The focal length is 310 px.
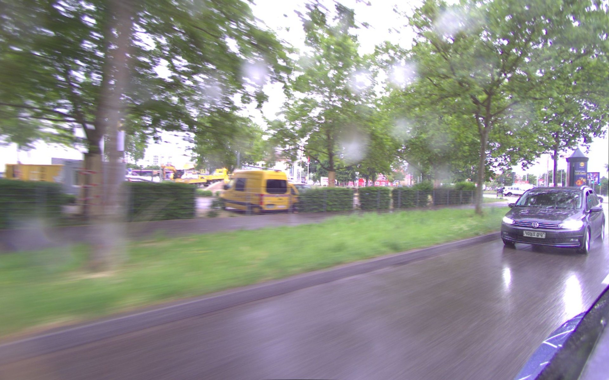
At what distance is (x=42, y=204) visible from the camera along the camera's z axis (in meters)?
10.2

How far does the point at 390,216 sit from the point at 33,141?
1965cm

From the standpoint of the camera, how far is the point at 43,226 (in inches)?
397

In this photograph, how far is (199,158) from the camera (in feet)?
60.6

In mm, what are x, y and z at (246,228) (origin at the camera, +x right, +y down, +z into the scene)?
(-1729, 1311, 10143)

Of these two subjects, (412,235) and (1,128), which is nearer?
(412,235)

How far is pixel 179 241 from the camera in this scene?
799cm

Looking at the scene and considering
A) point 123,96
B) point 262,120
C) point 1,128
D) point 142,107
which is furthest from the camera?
point 262,120

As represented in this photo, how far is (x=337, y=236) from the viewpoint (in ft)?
27.6

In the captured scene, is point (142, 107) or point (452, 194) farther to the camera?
point (452, 194)

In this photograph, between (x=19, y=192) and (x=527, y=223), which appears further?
(x=19, y=192)

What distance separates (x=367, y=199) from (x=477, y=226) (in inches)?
430

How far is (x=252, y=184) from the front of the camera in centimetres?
1746

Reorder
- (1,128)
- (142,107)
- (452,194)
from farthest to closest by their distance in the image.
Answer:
(452,194), (1,128), (142,107)

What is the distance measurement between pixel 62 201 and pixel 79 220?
9632 millimetres

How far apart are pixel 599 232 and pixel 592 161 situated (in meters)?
29.5

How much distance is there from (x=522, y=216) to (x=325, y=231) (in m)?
5.26

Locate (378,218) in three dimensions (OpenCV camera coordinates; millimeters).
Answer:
(3137, 1236, 12661)

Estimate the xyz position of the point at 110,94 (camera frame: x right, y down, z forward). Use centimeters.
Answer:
(-306, -144, 509)

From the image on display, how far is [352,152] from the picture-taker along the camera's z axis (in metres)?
24.7

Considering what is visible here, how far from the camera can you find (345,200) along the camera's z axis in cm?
1918

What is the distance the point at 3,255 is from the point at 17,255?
8.5 inches

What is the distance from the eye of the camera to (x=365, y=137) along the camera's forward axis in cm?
2177
